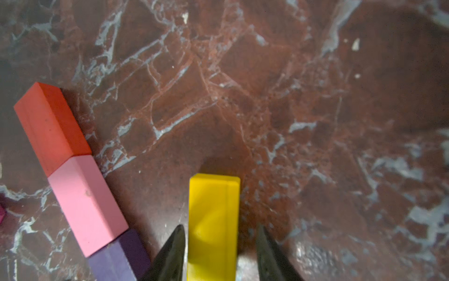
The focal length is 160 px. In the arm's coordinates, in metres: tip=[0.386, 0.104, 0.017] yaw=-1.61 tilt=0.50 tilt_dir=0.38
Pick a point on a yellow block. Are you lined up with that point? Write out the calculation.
Yellow block: pixel (213, 223)
Going straight down, the gripper lands at: (220, 231)
Error right in the picture ≈ -0.002 m
Error up in the picture ≈ 0.007 m
Picture right, in the arm's axes = (cos(yaw), sin(yaw)) = (cos(-1.61), sin(-1.61)) = (-0.039, -0.999)
Picture up, in the arm's axes = (-sin(yaw), cos(yaw)) = (0.999, -0.039)
Move = error right × picture right + error up × picture up = -0.002 × (-0.039, -0.999) + 0.007 × (0.999, -0.039) = (0.007, 0.002) m
Goal = tip + move = (0.386, 0.104) + (0.007, 0.002) = (0.393, 0.106) m
Distance to move = √(0.007² + 0.002²) = 0.007 m
Lined up (within 0.02 m)? 0.007 < 0.02, so yes
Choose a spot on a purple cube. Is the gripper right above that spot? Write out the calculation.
Purple cube: pixel (116, 260)
Going straight down, the gripper lands at: (220, 231)
Error right in the picture ≈ -0.068 m
Error up in the picture ≈ -0.024 m
Picture right, in the arm's axes = (cos(yaw), sin(yaw)) = (cos(-1.61), sin(-1.61)) = (-0.039, -0.999)
Picture up, in the arm's axes = (-sin(yaw), cos(yaw)) = (0.999, -0.039)
Move = error right × picture right + error up × picture up = -0.068 × (-0.039, -0.999) + (-0.024) × (0.999, -0.039) = (-0.021, 0.069) m
Goal = tip + move = (0.386, 0.104) + (-0.021, 0.069) = (0.365, 0.173) m
Distance to move = √((-0.021)² + 0.069²) = 0.072 m
Lined up (within 0.02 m)? 0.072 ≥ 0.02, so no
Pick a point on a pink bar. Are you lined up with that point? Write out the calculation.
Pink bar: pixel (87, 204)
Going straight down, the gripper lands at: (220, 231)
Error right in the picture ≈ -0.090 m
Error up in the picture ≈ 0.010 m
Picture right, in the arm's axes = (cos(yaw), sin(yaw)) = (cos(-1.61), sin(-1.61)) = (-0.039, -0.999)
Picture up, in the arm's axes = (-sin(yaw), cos(yaw)) = (0.999, -0.039)
Move = error right × picture right + error up × picture up = -0.090 × (-0.039, -0.999) + 0.010 × (0.999, -0.039) = (0.013, 0.090) m
Goal = tip + move = (0.386, 0.104) + (0.013, 0.090) = (0.399, 0.194) m
Distance to move = √(0.013² + 0.090²) = 0.091 m
Lined up (within 0.02 m)? 0.091 ≥ 0.02, so no
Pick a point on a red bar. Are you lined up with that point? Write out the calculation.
Red bar: pixel (52, 126)
Going straight down, the gripper lands at: (220, 231)
Error right in the picture ≈ -0.120 m
Error up in the picture ≈ 0.059 m
Picture right, in the arm's axes = (cos(yaw), sin(yaw)) = (cos(-1.61), sin(-1.61)) = (-0.039, -0.999)
Picture up, in the arm's axes = (-sin(yaw), cos(yaw)) = (0.999, -0.039)
Move = error right × picture right + error up × picture up = -0.120 × (-0.039, -0.999) + 0.059 × (0.999, -0.039) = (0.064, 0.118) m
Goal = tip + move = (0.386, 0.104) + (0.064, 0.118) = (0.450, 0.222) m
Distance to move = √(0.064² + 0.118²) = 0.134 m
Lined up (within 0.02 m)? 0.134 ≥ 0.02, so no
